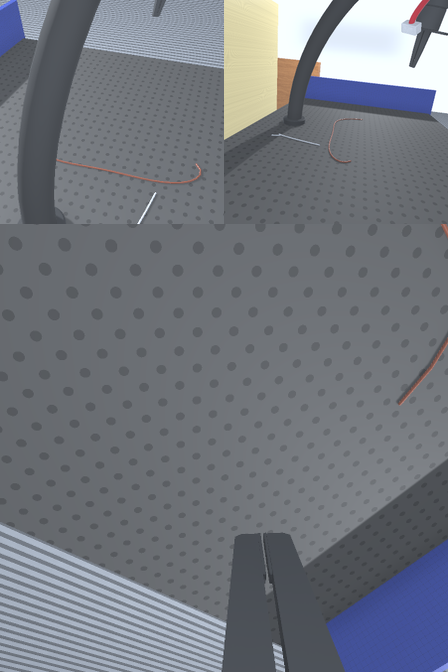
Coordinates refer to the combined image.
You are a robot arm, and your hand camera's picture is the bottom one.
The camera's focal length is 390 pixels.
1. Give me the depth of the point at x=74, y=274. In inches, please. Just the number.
12.0
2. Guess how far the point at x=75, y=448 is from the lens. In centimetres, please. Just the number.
38.7
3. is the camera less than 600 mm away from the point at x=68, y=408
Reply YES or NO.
YES
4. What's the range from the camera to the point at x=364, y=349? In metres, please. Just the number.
0.402
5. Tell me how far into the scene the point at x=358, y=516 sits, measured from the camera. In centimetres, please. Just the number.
54.8
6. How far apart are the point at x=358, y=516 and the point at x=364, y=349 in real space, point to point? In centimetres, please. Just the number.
25.1
